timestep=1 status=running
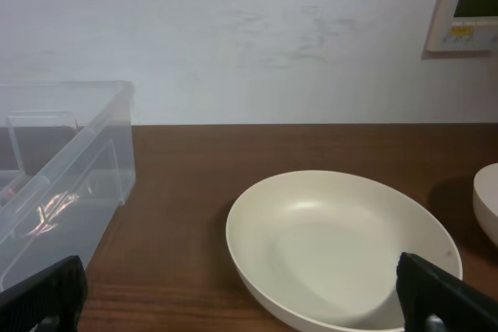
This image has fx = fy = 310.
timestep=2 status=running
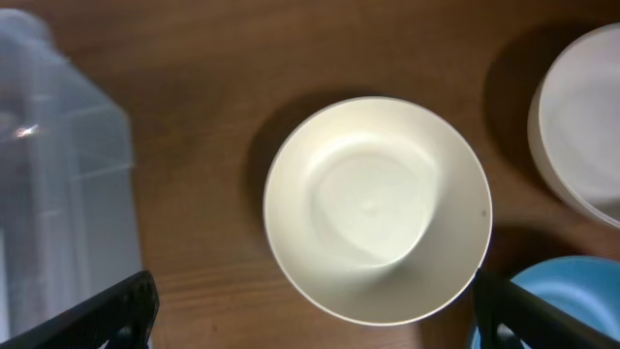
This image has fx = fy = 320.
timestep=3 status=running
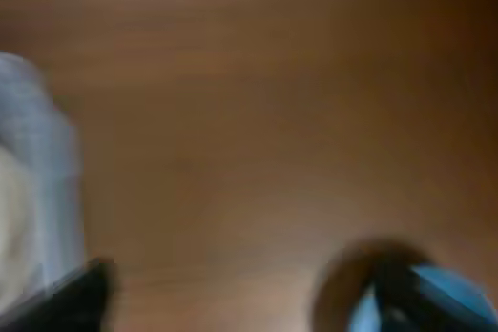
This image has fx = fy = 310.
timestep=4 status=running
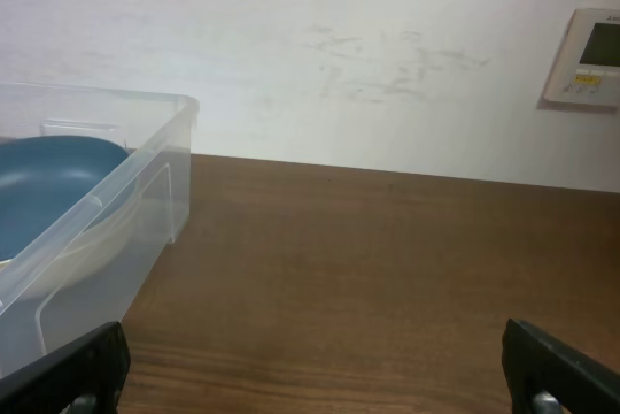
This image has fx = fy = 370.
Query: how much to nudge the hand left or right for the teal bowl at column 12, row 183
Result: Left 31.8 centimetres.
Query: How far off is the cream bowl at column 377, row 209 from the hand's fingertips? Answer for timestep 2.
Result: 24.1 centimetres.
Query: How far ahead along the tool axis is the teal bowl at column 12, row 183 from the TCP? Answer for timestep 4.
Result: 29.6 centimetres.
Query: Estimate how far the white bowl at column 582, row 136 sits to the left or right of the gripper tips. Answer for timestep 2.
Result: Right 29.1 centimetres.
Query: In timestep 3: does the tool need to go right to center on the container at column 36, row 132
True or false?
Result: False.
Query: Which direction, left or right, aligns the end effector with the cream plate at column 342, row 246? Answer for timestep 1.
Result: Right.
